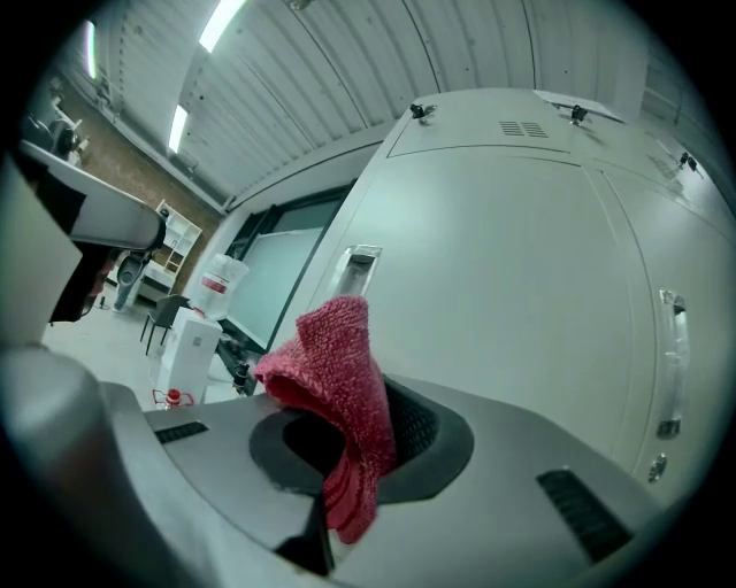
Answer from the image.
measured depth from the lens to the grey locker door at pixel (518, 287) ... 0.09 m
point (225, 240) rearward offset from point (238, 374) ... 1.75 m
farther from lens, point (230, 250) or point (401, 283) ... point (230, 250)
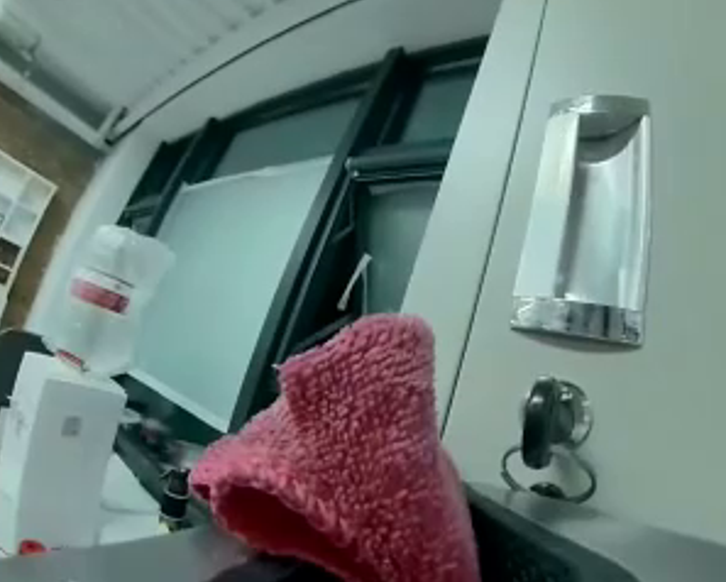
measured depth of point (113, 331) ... 1.09 m
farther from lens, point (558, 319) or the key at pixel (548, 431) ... point (558, 319)
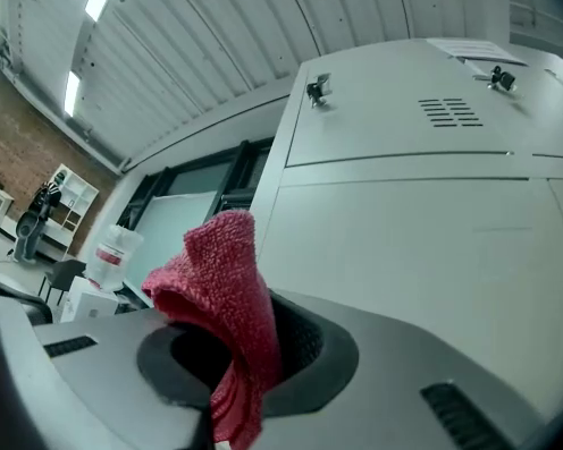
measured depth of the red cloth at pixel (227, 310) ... 0.06 m
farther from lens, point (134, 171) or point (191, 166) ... point (134, 171)
